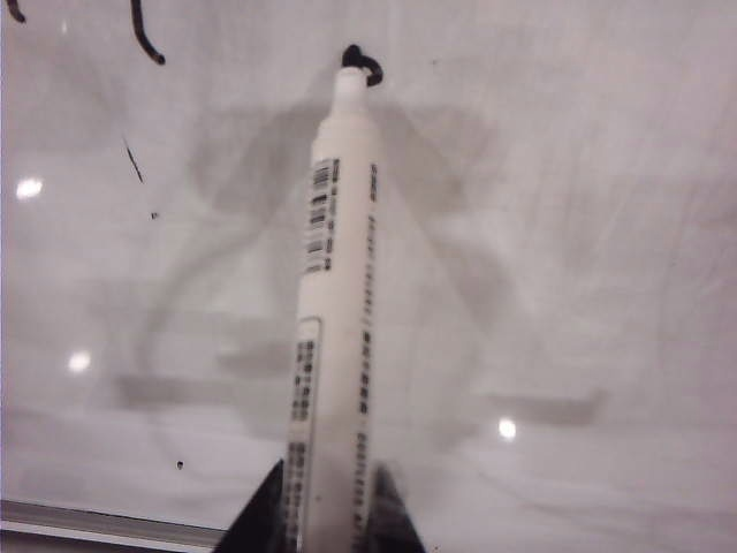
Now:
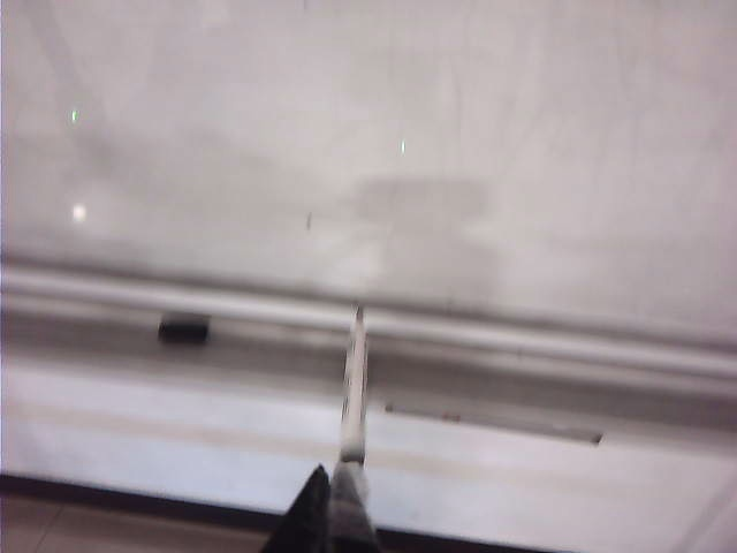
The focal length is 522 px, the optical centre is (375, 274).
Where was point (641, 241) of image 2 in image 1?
[644, 511]
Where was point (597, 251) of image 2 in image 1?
[584, 516]
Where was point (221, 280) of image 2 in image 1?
[58, 509]
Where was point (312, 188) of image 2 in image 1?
[182, 434]
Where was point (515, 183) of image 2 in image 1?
[482, 450]
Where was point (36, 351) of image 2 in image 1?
out of view
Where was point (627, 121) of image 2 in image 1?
[650, 404]
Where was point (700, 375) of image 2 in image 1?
out of view
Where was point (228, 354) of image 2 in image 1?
out of view
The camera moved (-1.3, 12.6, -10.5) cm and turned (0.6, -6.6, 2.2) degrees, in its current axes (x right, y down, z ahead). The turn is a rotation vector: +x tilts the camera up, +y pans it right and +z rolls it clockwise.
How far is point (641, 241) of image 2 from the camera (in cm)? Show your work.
Match in image 1: (644, 511)
Lens distortion: small
Corrected for the turn = (644, 511) rotated by (-0.6, 6.6, -2.2) degrees = (737, 522)
Shift in y = 522 - 241 = 281 px
Pixels from centre = 522 - 274 = 248 px
Depth = (focal length · move down - pixels from centre · move ahead) / shift = (522 · 12.6 - 248 · (-10.5)) / 281 = (6577.2 - (-2604)) / 281 = 9181.2 / 281 = 32.7 cm
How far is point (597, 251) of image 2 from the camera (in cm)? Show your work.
Match in image 1: (584, 516)
Lens distortion: small
Corrected for the turn = (584, 516) rotated by (-0.6, 6.6, -2.2) degrees = (669, 527)
Shift in y = 527 - 251 = 276 px
Pixels from centre = 527 - 274 = 253 px
Depth = (focal length · move down - pixels from centre · move ahead) / shift = (522 · 12.6 - 253 · (-10.5)) / 276 = (6577.2 - (-2656.5)) / 276 = 9233.7 / 276 = 33.5 cm
